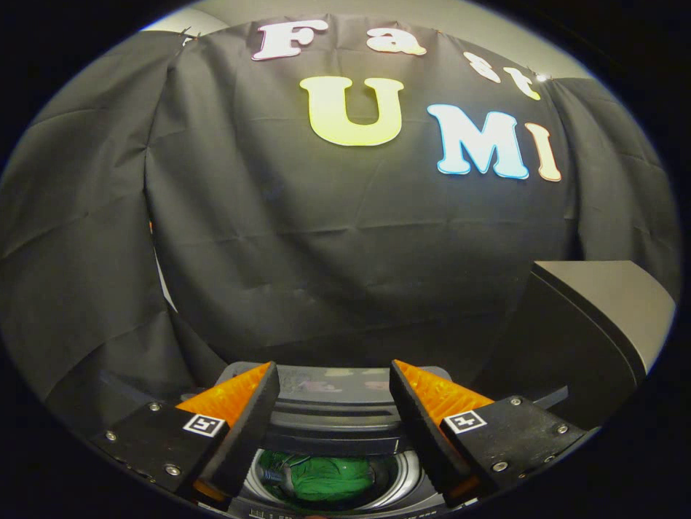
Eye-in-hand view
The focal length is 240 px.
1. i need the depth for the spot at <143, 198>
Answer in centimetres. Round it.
44 cm
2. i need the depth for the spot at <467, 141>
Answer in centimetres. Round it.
62 cm
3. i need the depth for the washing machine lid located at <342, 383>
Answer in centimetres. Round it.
30 cm
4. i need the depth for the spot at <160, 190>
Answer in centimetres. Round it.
47 cm
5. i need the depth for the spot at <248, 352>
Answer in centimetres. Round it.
69 cm
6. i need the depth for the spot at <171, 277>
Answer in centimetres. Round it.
56 cm
